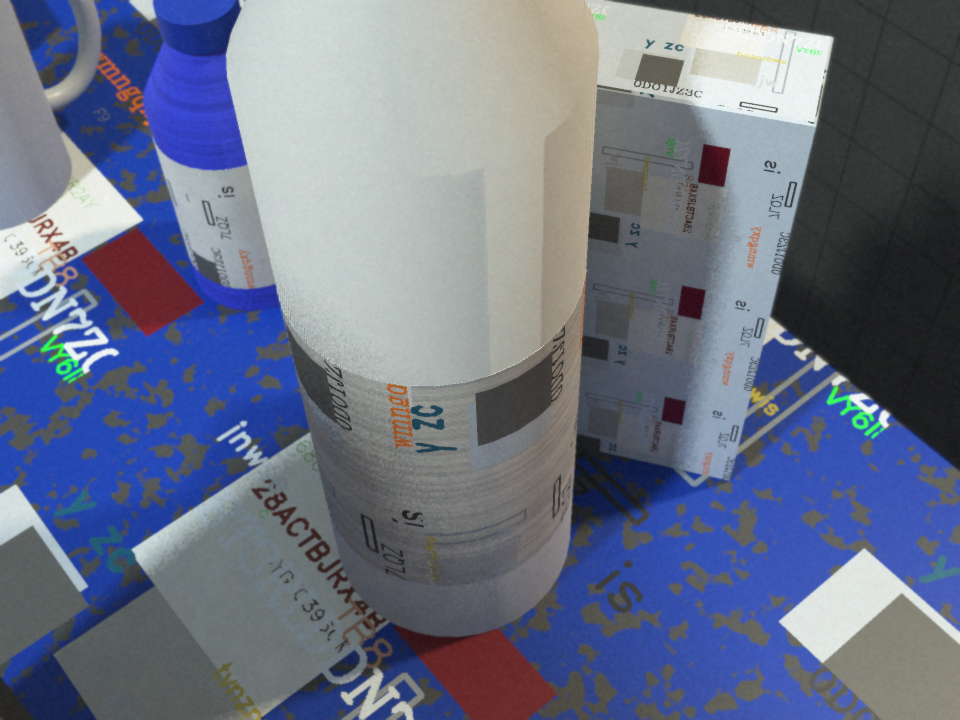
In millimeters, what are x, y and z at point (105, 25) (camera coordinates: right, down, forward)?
(-194, -173, 678)

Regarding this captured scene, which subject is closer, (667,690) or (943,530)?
(667,690)

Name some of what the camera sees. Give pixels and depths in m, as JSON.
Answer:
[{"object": "box", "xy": [688, 225], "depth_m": 0.401}]

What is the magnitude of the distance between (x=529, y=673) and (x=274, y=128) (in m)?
0.244

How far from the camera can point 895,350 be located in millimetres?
890

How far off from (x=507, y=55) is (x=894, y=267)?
623 mm

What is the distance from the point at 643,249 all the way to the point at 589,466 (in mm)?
123

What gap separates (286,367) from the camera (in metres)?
0.544

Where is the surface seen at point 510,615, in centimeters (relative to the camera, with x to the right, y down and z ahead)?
(1.1, 9.1, 46.9)

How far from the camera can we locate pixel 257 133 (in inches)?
11.64

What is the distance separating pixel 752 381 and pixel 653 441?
0.059 metres

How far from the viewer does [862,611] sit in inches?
18.59

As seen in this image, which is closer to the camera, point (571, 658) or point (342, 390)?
point (342, 390)

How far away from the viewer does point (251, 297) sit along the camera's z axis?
55.5cm

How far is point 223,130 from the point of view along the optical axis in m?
0.482

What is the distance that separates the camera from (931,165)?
0.770 meters

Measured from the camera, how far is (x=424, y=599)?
44.8 centimetres

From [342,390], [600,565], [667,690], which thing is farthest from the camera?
[600,565]
